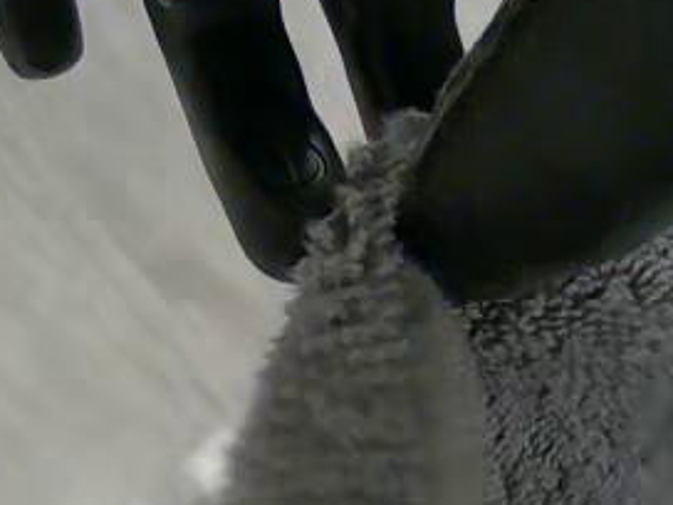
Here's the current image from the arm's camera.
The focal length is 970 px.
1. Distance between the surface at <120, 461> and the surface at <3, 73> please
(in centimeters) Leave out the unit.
26.1
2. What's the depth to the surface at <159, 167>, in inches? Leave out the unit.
26.5
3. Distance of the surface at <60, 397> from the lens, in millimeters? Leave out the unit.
614
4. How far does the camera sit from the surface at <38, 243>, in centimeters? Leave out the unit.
62.5
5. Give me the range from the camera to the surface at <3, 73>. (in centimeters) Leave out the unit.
63.3
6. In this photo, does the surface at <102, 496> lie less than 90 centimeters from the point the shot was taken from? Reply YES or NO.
YES.
